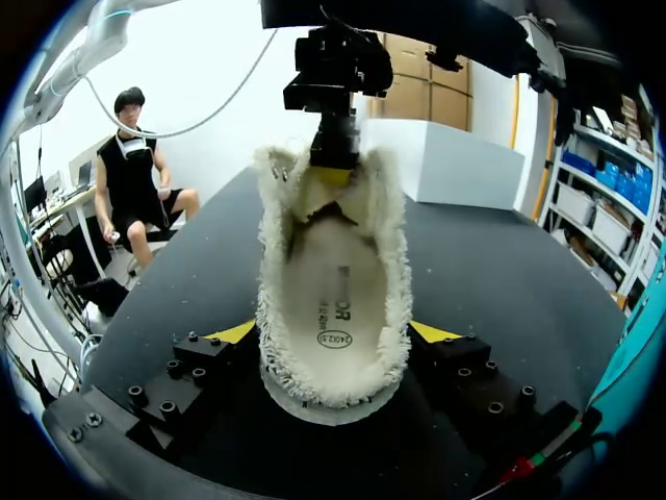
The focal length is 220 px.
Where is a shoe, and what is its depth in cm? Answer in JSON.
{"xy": [334, 313], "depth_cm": 11.9}
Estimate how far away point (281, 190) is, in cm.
12.2
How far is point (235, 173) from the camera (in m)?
1.397
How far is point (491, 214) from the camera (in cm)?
35.4
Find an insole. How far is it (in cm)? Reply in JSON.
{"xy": [334, 281], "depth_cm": 13.2}
